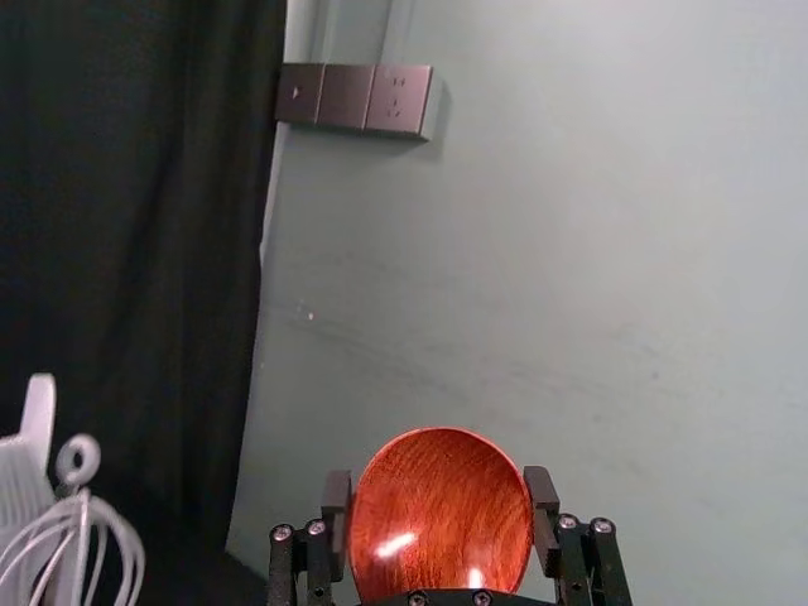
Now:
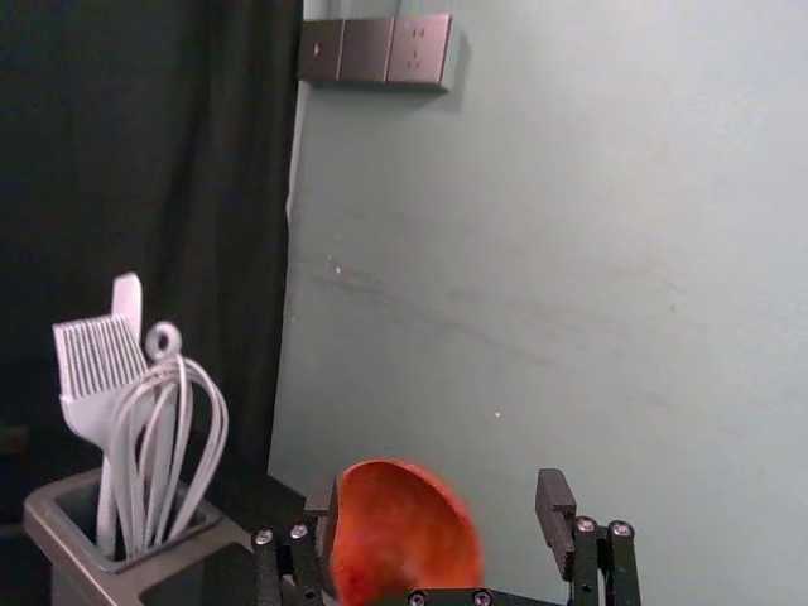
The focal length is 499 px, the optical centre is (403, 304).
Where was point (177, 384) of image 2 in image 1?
[77, 532]
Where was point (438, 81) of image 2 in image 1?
[418, 131]
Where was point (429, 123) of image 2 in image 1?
[408, 171]
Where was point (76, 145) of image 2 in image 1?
[34, 184]
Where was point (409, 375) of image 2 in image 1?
[382, 430]
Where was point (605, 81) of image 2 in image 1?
[586, 139]
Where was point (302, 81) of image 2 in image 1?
[280, 122]
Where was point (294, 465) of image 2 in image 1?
[260, 518]
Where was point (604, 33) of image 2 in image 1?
[585, 92]
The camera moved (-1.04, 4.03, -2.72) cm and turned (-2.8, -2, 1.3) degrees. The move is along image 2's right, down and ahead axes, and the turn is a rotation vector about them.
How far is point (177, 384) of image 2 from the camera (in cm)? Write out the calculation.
In image 1: (77, 532)
Lens distortion: small
Corrected for the turn = (77, 532) rotated by (2.8, 2, -1.3) degrees = (112, 505)
Disparity in y = 505 − 384 = 121 px
Pixels from centre = 505 − 304 = 201 px
Depth = (focal length × move down − pixels from centre × move ahead) / disparity = (499 × 4.03 − 201 × (-2.72)) / 121 = (2010.97 − (-546.72)) / 121 = 2557.69 / 121 = 21.1 cm
